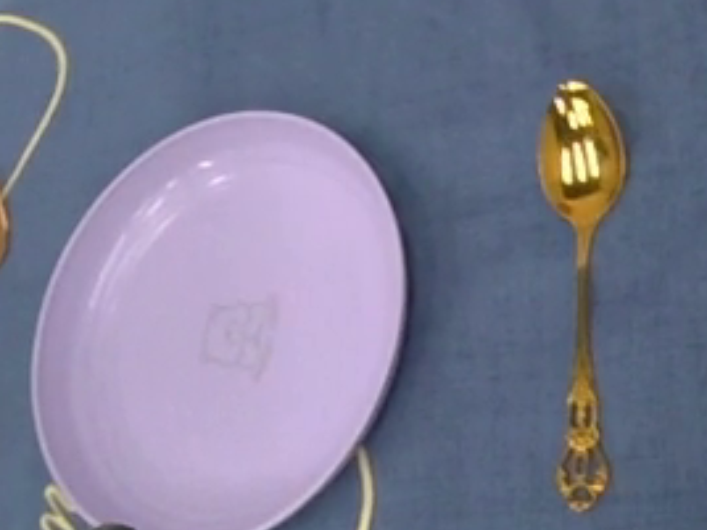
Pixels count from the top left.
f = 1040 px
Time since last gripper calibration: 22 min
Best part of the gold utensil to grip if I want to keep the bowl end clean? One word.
Handle
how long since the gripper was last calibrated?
It was last calibrated 22 minutes ago.
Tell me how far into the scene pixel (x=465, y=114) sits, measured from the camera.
450 millimeters
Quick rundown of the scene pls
A shallow purple dish with a faint mark in the middle sits on a blue cloth, with a shiny gold utensil with an ornate handle to its right. Pale cord-like loops show at the left edge and below the dish, and a bit of something brownish-orange is cut off at the left edge.
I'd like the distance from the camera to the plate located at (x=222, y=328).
479 millimeters
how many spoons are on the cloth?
There is one spoon.
